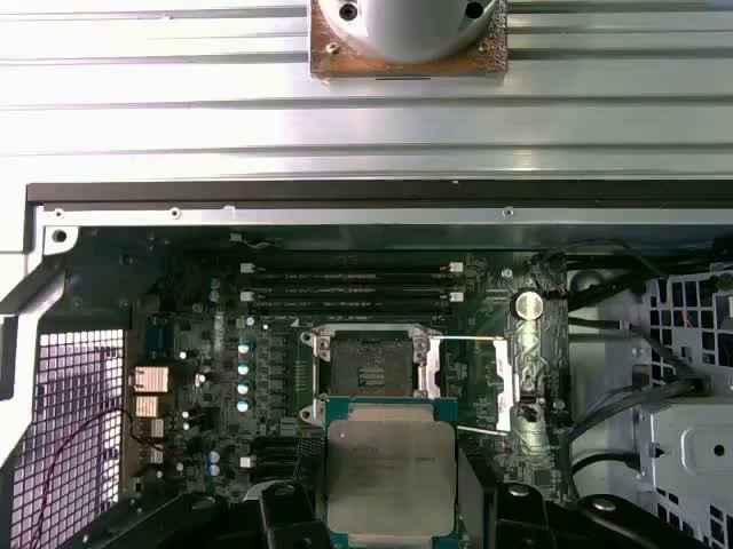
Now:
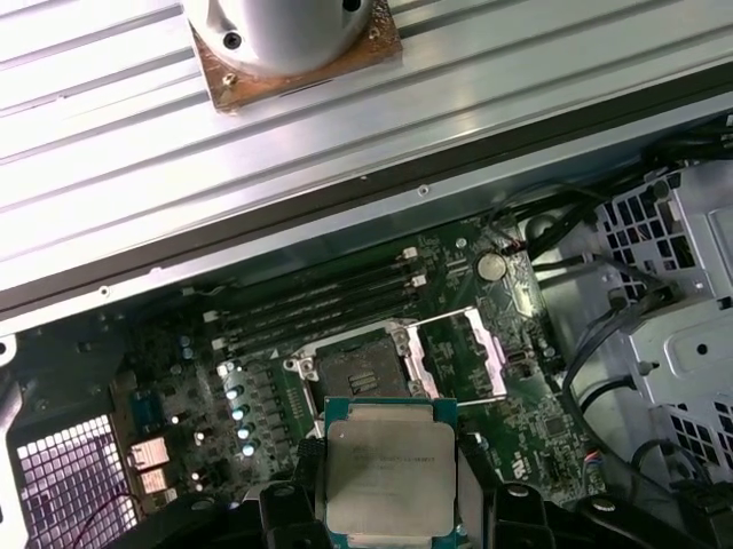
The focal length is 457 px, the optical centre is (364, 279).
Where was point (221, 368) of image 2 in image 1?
[240, 321]
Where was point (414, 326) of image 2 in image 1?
[437, 338]
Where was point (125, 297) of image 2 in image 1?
[191, 225]
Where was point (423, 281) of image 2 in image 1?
[460, 299]
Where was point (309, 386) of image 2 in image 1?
[319, 364]
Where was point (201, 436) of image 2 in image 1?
[202, 378]
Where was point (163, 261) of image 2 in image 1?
[236, 202]
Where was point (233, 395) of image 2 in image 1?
[244, 349]
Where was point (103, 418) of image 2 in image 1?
[119, 332]
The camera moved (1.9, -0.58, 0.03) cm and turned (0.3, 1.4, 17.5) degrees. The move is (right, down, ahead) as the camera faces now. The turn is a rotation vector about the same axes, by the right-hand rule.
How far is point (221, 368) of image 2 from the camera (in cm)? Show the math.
In image 1: (240, 321)
Lens distortion: small
With the camera's turn undone = (240, 321) rotated by (-0.3, -1.4, -17.5) degrees = (247, 361)
Disparity in x = 247 - 221 = 26 px
Pixels from centre = 247 - 364 = -117 px
Depth = (focal length * move right - pixels from centre * move ahead) / disparity = (457 * 1.9 - (-117) * 0.03) / 26 = (868.3 - (-3.51)) / 26 = 871.81 / 26 = 33.5 cm
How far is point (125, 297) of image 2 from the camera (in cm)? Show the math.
In image 1: (191, 225)
Lens distortion: small
With the camera's turn undone = (191, 225) rotated by (-0.3, -1.4, -17.5) degrees = (170, 284)
Disparity in x = 170 - 125 = 45 px
Pixels from centre = 170 - 364 = -194 px
Depth = (focal length * move right - pixels from centre * move ahead) / disparity = (457 * 1.9 - (-194) * 0.03) / 45 = (868.3 - (-5.82)) / 45 = 874.12 / 45 = 19.4 cm
